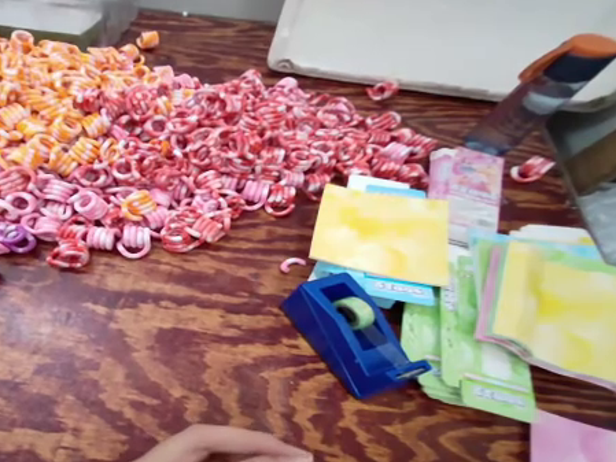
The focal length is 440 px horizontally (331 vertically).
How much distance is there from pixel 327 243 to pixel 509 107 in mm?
438

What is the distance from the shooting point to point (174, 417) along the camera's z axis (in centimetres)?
36.8

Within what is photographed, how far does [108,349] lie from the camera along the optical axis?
1.298 ft

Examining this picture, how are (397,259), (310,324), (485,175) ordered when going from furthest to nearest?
(485,175) > (397,259) > (310,324)

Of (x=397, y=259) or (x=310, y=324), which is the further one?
(x=397, y=259)

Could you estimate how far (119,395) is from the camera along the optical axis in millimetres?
363

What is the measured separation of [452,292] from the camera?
1.839ft

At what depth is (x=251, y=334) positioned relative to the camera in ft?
1.543

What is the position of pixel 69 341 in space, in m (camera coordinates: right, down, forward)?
(-0.236, 0.147, 0.388)

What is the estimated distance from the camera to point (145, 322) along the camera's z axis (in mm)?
435

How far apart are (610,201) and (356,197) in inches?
14.38

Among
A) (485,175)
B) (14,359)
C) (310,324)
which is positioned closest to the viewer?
(14,359)

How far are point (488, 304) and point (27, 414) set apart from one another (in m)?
0.493

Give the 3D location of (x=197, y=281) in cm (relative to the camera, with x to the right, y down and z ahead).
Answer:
(-12.3, 7.5, 50.1)

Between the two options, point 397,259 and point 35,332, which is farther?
point 397,259

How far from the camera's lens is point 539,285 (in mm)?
587

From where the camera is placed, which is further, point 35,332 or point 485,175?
point 485,175

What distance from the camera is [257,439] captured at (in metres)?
0.188

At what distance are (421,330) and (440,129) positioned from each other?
0.533 meters

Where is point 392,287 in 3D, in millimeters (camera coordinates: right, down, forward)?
(87, 85, 538)

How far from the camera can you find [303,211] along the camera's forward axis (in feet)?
2.142

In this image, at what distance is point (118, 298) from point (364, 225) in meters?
0.323

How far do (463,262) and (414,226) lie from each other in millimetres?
78
